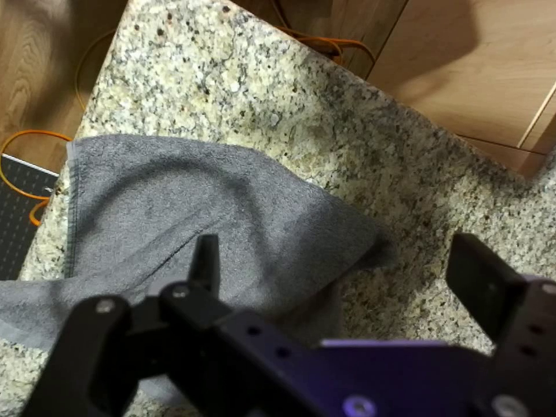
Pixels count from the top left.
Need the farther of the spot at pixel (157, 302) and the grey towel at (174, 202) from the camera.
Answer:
grey towel at (174, 202)
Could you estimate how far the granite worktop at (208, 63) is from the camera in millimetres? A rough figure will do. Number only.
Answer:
432
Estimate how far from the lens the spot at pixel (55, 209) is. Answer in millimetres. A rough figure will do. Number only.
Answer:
438
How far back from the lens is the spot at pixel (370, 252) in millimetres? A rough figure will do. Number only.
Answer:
520
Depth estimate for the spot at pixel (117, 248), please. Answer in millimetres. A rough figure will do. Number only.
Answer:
459
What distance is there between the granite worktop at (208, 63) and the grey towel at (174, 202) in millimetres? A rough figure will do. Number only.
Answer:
151
